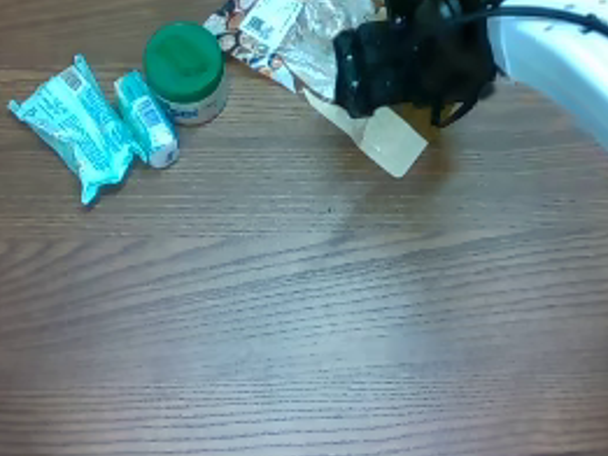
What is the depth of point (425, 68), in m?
0.753
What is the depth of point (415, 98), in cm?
78.5
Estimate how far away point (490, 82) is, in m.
0.807
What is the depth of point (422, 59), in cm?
74.7
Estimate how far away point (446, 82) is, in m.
0.762
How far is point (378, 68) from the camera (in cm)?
78.4
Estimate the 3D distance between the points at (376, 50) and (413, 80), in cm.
3.7
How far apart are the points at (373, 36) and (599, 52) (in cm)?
26.3
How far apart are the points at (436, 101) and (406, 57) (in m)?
0.052
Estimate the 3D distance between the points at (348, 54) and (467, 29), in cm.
18.0
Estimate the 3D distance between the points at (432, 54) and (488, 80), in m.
0.091
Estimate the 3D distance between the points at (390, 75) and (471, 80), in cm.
6.6
